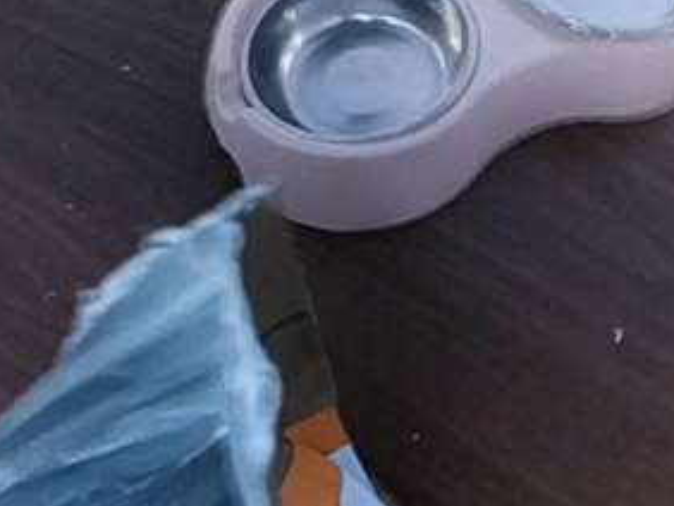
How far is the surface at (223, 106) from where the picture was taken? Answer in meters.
~0.40 m
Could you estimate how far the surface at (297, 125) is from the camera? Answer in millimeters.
~416 mm
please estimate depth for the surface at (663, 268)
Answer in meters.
~0.39 m
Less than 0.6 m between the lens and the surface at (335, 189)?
yes
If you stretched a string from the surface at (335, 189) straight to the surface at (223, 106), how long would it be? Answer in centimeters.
~7 cm
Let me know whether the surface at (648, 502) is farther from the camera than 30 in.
no
